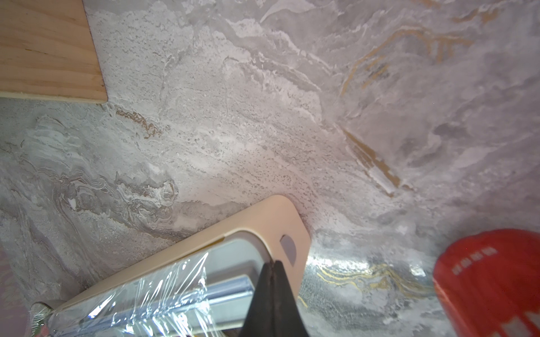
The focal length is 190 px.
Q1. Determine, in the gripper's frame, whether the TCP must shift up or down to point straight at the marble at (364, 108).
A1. In the gripper's frame, the vertical direction toward the marble at (364, 108) is up.

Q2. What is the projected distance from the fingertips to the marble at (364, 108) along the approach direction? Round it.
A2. About 6 cm along the axis.

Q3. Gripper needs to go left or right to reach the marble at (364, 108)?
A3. That's right.

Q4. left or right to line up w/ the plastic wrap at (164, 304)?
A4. Confirmed: left.

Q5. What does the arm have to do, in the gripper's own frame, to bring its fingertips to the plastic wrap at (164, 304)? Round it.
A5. Shift 7 cm left, 4 cm down and 1 cm forward.

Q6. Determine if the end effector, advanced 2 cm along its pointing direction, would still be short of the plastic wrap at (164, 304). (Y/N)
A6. N

